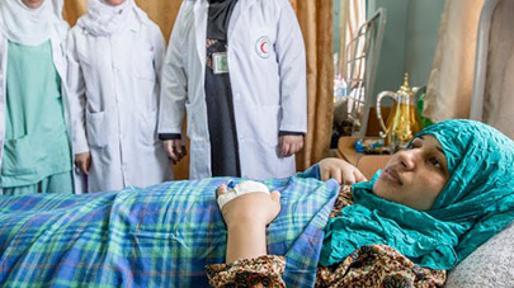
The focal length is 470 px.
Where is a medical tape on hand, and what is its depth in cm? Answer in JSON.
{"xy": [240, 190], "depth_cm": 95.5}
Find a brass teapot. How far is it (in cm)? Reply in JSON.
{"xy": [399, 117], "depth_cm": 159.8}
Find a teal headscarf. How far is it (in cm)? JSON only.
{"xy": [454, 208], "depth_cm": 89.7}
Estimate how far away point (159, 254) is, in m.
0.900
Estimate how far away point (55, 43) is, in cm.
181.5
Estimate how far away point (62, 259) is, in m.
0.893
